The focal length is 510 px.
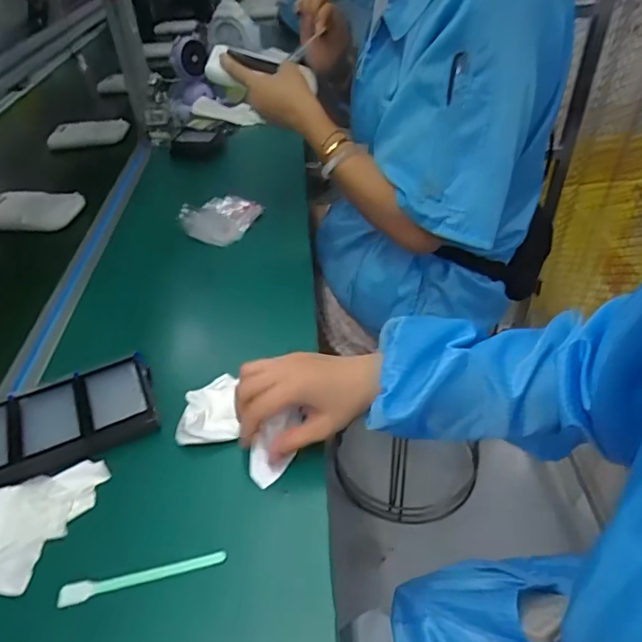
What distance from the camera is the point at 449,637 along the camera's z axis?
432 mm

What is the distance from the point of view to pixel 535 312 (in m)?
1.353

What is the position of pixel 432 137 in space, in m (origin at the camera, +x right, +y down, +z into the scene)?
(0.123, -0.203, 0.568)

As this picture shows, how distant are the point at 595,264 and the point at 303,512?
1.149 metres

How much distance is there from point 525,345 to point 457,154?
0.243 meters

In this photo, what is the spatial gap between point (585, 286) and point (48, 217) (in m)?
1.230

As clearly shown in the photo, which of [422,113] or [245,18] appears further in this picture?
[245,18]

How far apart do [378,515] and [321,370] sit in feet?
2.870

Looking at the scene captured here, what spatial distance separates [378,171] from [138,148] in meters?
0.627

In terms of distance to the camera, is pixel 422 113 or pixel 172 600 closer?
pixel 172 600

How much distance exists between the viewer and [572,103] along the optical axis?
3.806 feet

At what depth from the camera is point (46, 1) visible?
0.878 meters

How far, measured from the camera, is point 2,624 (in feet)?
1.205

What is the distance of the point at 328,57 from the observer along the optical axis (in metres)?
0.759

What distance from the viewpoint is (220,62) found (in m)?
0.685

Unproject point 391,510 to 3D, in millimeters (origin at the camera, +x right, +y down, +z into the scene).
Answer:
(163, 443, 1187)

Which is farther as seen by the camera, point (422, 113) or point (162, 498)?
point (422, 113)

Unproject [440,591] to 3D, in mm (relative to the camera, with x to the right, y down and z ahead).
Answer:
(115, 262, 492)

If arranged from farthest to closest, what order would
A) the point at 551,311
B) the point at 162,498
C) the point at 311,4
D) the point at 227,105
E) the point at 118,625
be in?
the point at 551,311 → the point at 227,105 → the point at 311,4 → the point at 162,498 → the point at 118,625

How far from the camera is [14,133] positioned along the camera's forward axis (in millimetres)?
1527

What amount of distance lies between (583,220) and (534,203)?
58.6 centimetres

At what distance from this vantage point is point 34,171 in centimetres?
164.4

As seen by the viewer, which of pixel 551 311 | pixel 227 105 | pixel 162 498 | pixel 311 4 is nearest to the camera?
pixel 162 498
